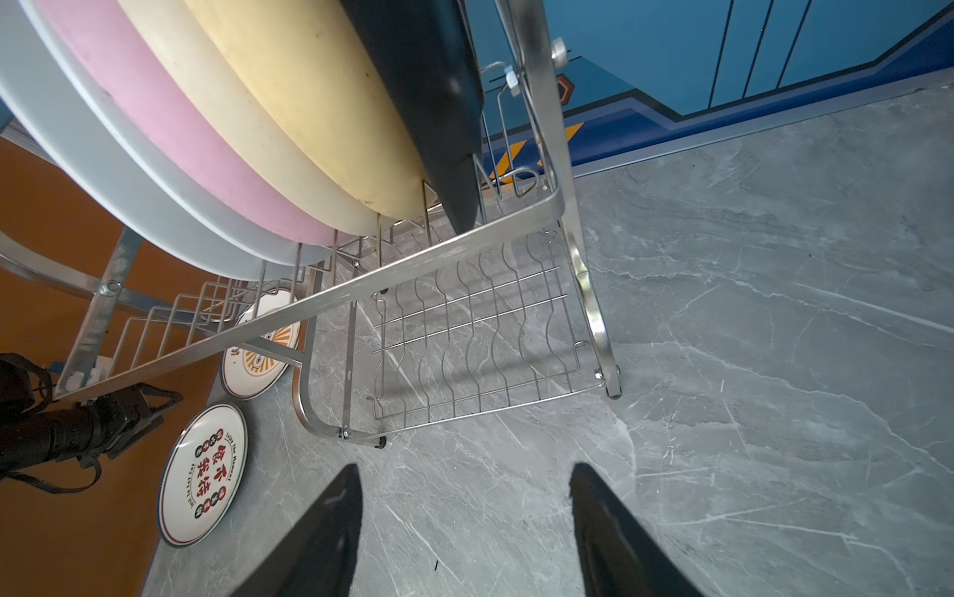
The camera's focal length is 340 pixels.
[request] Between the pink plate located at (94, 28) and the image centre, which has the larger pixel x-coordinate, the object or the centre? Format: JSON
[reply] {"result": "the centre"}
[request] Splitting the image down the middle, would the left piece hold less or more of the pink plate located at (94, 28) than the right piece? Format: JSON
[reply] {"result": "more"}
